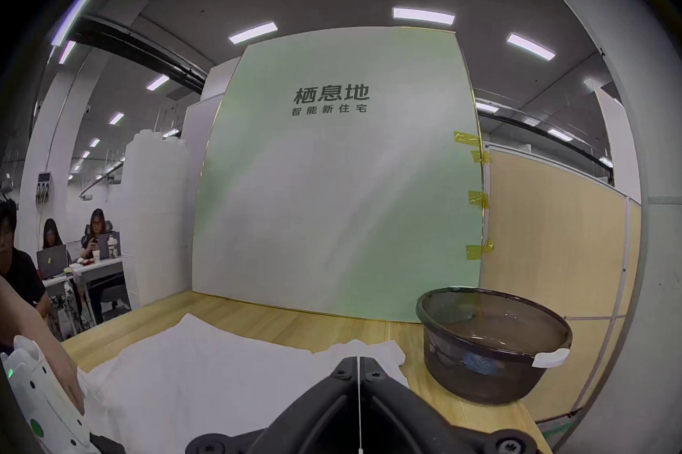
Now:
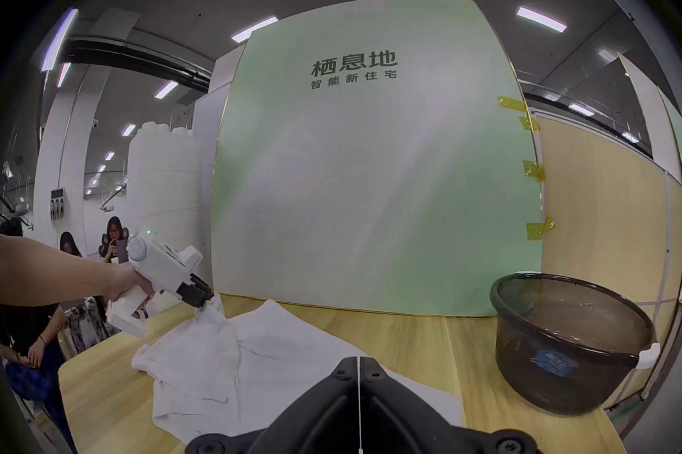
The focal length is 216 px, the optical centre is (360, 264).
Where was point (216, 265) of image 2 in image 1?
[196, 266]
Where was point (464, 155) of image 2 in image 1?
[416, 185]
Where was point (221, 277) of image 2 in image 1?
[199, 278]
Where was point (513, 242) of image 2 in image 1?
[456, 261]
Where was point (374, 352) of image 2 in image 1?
[323, 345]
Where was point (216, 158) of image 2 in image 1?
[203, 170]
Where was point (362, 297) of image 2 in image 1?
[319, 301]
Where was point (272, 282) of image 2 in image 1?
[244, 284]
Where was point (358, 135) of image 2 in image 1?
[326, 163]
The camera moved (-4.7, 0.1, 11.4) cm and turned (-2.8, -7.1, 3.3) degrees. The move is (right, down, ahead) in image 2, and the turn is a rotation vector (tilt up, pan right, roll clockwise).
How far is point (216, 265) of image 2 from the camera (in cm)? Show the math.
In image 1: (196, 266)
Lens distortion: too large to triangulate
Estimated depth ≈ 64.2 cm
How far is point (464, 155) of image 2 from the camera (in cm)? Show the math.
In image 1: (416, 185)
Lens distortion: too large to triangulate
Estimated depth ≈ 53.6 cm
